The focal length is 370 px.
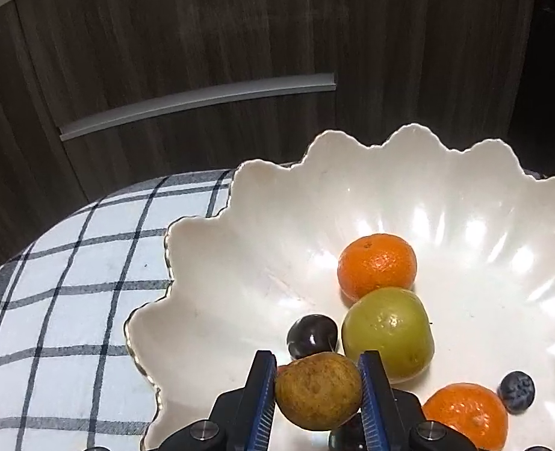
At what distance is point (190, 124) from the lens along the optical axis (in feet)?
2.36

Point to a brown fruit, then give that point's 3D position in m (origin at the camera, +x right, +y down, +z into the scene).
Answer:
(318, 391), at (0.011, 0.047, 0.097)

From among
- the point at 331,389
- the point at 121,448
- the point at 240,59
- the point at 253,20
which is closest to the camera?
the point at 331,389

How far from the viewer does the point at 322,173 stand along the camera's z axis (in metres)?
0.25

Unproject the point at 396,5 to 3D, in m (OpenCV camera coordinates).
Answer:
(0.206, -0.418, 0.576)

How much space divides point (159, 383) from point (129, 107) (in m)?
0.67

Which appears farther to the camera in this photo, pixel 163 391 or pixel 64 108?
pixel 64 108

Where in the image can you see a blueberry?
(517, 391)

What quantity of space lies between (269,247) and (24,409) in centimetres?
20.5

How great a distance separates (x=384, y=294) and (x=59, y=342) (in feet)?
0.73

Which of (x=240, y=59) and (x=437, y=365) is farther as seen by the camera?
(x=240, y=59)

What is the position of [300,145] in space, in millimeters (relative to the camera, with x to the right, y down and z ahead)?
(47, -171, 776)

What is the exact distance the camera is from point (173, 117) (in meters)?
0.70

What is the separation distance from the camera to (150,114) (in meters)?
0.69

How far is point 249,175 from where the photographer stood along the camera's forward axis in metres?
0.23

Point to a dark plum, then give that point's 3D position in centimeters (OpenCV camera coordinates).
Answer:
[348, 448], at (3.0, 9.7, 13.8)

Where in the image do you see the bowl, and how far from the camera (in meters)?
(472, 220), 0.233 meters

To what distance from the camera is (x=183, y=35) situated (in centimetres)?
60.0

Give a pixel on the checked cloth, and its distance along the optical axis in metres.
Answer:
[68, 292], 0.257 metres

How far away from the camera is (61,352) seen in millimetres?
217

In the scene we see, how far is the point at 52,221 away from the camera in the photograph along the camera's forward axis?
0.84 m

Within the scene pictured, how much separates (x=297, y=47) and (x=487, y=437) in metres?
0.67
